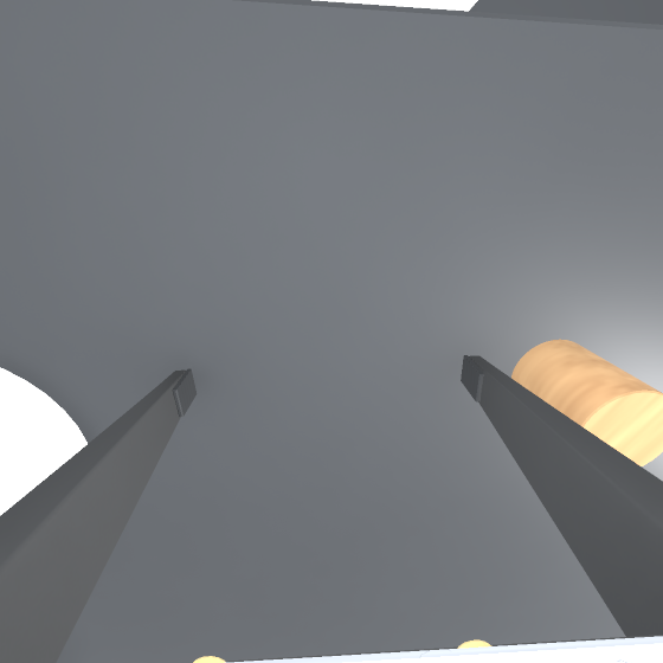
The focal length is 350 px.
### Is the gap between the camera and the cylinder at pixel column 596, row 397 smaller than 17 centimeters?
Yes.

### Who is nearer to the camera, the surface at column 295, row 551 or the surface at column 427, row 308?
Closer: the surface at column 427, row 308

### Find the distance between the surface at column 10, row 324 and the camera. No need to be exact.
Estimated at 13 centimeters.

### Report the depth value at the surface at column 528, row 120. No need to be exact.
Roughly 11 centimeters.

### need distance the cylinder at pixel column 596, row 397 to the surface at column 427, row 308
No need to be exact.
Roughly 6 centimeters in a straight line.

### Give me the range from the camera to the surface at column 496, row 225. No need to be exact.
Estimated at 13 centimeters.

